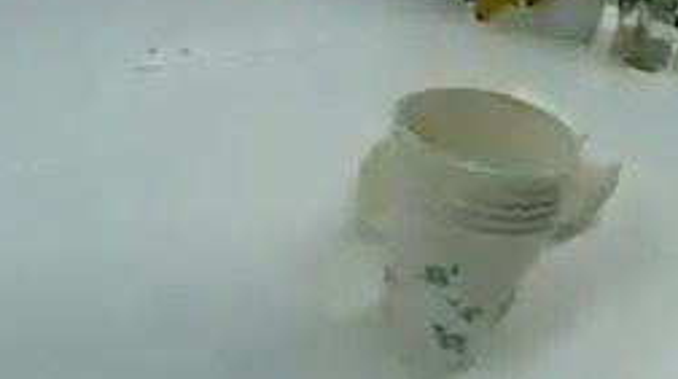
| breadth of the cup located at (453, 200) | 61 mm |
